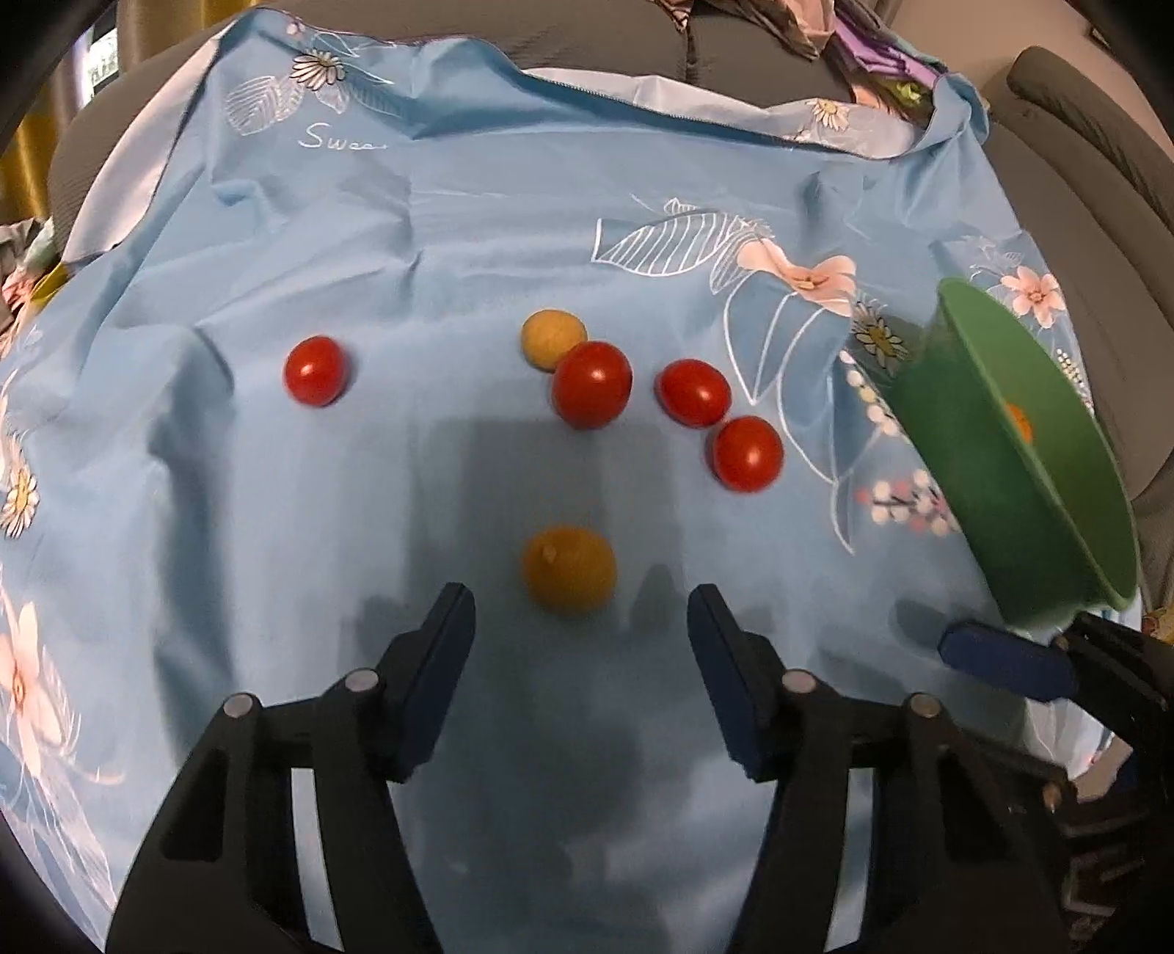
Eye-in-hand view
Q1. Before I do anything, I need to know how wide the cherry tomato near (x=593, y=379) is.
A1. approx. 2.8 centimetres

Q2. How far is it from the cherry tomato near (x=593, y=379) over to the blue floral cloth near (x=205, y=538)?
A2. approx. 15.2 centimetres

